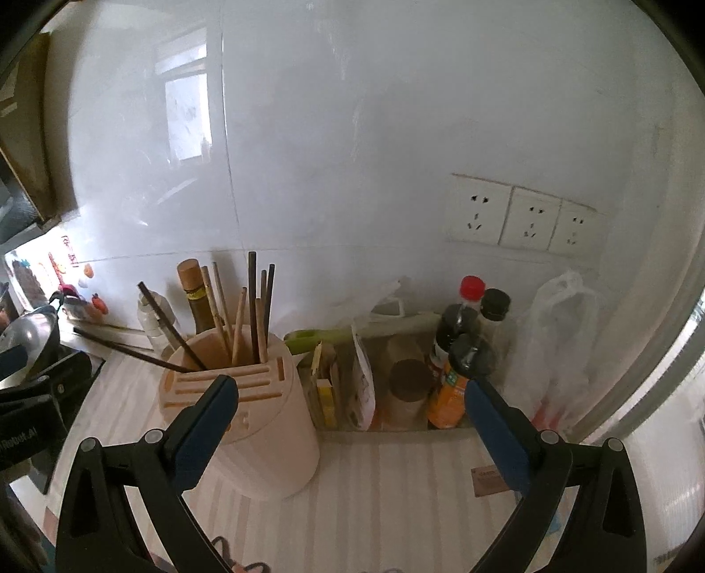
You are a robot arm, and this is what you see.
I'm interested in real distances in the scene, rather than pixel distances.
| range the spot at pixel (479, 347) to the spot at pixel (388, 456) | 21 centimetres |
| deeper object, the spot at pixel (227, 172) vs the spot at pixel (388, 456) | the spot at pixel (388, 456) |
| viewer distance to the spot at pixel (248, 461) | 20 centimetres |
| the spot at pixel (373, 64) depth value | 22 centimetres |
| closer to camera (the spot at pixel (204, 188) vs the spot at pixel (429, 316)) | the spot at pixel (204, 188) |
